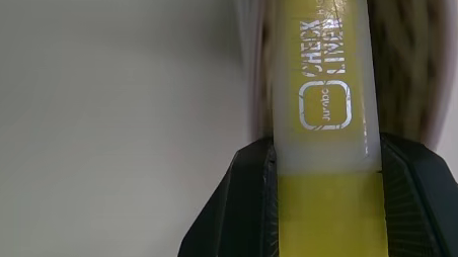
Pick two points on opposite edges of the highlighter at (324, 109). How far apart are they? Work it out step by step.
True size ~ 2.4 cm
Edges: (273, 111), (376, 108)
Size in pixels = sqrt((376 - 273)**2 + (111 - 108)**2) = 103 px
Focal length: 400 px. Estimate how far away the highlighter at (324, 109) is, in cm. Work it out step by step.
Depth = focal length * true size / size in pixels = 400 * 2.4 / 103 = 9.3 cm
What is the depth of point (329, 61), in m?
0.096
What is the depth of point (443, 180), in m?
0.072
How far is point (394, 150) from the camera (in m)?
0.086
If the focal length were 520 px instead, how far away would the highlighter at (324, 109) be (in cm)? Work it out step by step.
Depth = focal length * true size / size in pixels = 520 * 2.4 / 103 = 12.1 cm
